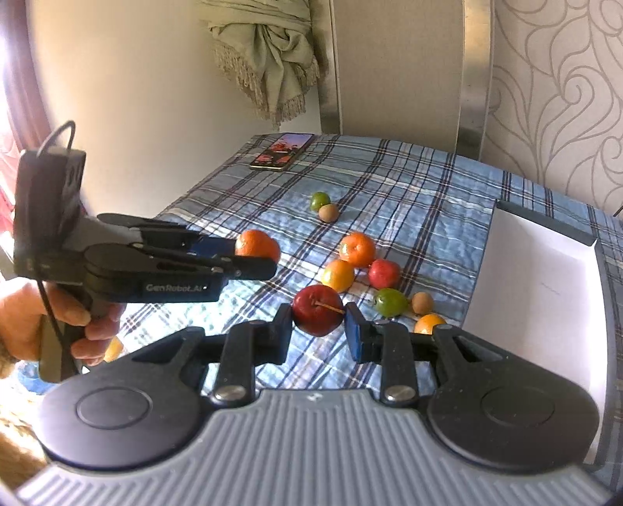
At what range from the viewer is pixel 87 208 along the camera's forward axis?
0.423 meters

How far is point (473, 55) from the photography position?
393 millimetres

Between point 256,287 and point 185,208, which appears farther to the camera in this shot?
point 185,208

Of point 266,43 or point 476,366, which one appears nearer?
point 476,366

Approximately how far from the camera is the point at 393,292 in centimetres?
25.9

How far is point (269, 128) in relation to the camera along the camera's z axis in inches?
27.46

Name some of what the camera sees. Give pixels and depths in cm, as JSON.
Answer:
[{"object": "white-floored tray", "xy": [537, 280], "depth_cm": 26.4}, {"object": "green fruit", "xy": [389, 302], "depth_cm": 25.5}, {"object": "red apple", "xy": [317, 309], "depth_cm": 12.3}]

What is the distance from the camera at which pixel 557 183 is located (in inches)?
18.41

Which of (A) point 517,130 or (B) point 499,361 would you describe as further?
(A) point 517,130

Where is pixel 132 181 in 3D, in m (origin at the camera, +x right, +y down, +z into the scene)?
(-0.368, -0.114, 0.487)

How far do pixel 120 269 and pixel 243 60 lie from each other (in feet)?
1.703

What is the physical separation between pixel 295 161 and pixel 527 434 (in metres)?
0.539

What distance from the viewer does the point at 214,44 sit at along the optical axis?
468 millimetres

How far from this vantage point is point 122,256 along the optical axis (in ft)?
0.439

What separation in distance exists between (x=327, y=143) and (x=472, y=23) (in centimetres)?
38.4

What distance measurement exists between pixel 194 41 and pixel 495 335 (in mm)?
706

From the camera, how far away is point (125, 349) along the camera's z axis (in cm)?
24.4

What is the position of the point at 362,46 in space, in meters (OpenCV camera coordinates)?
(0.098, -0.410, 0.511)
